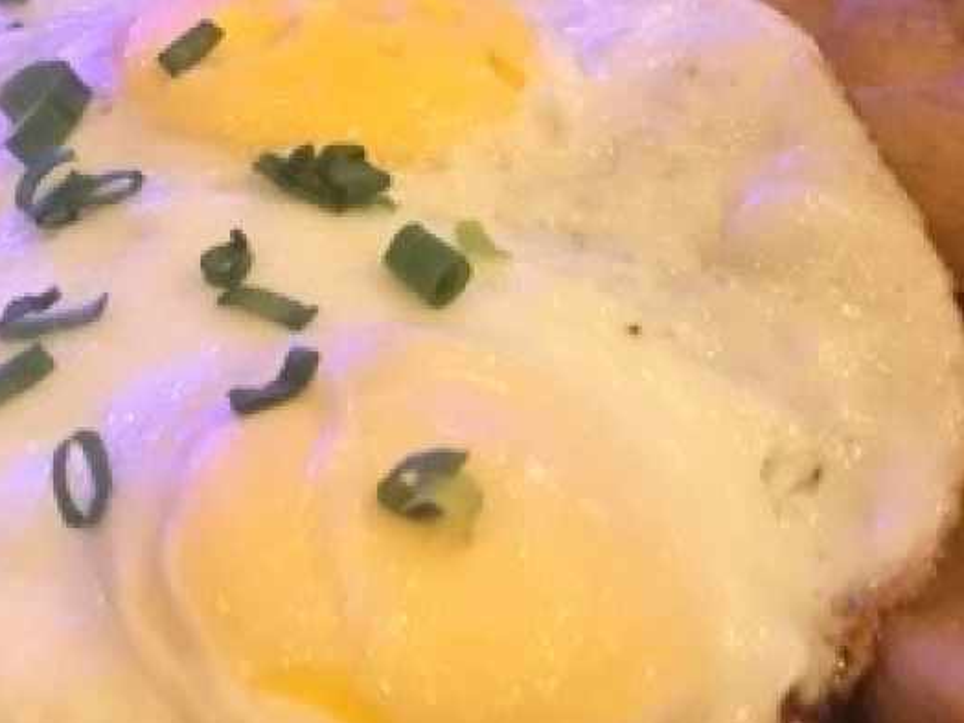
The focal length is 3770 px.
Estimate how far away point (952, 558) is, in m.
0.366
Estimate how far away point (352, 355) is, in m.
0.352
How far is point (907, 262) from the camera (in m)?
0.378
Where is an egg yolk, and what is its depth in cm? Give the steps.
Pixel: (436, 589)
Endpoints: (177, 504), (705, 641)
Span in the image = √((705 − 177)² + (641 − 504)²) = 545 px
Real span ≈ 4.9 cm
Depth = focal length × real span / span in the image = 3770 × 4.9 / 545 = 33.9 cm
